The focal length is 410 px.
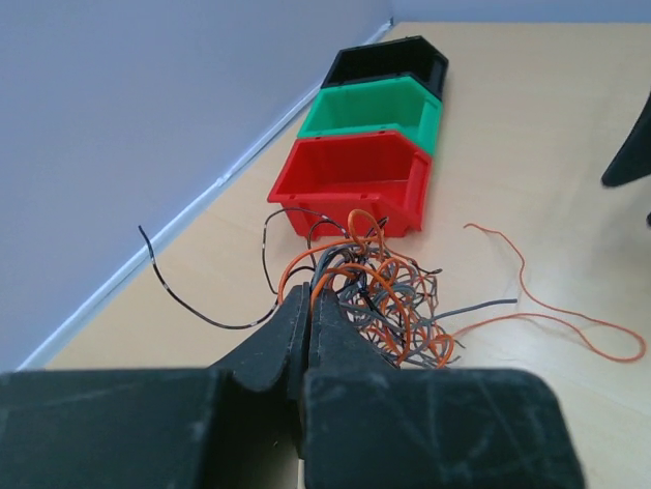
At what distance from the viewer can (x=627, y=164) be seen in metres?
0.343

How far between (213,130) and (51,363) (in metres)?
0.413

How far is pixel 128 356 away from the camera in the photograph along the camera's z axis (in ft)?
1.654

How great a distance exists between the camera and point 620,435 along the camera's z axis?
30.1 centimetres

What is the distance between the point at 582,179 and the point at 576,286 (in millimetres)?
150

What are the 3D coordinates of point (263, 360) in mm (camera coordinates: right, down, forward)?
(-13, 23, 82)

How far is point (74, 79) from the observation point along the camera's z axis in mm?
498

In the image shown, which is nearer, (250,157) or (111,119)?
(111,119)

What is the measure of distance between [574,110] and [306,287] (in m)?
0.560

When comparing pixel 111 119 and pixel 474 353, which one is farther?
pixel 111 119

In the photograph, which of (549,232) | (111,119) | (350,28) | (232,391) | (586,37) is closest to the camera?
(232,391)

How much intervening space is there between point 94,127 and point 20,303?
252 mm

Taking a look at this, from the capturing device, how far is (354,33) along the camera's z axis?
83.8 centimetres

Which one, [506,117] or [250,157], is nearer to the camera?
[506,117]

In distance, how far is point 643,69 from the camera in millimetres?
547

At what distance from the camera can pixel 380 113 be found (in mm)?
621

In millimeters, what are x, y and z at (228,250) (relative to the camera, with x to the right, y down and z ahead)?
(-137, 8, 574)

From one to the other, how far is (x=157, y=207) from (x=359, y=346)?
61.8 centimetres

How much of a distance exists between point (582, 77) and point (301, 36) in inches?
18.28

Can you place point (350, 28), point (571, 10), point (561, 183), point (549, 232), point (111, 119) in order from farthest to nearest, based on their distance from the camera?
1. point (350, 28)
2. point (571, 10)
3. point (111, 119)
4. point (561, 183)
5. point (549, 232)

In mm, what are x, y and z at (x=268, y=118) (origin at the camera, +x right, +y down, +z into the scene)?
(-104, -229, 743)

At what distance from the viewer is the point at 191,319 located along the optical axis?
51.0 centimetres

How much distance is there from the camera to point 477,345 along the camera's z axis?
0.379 meters
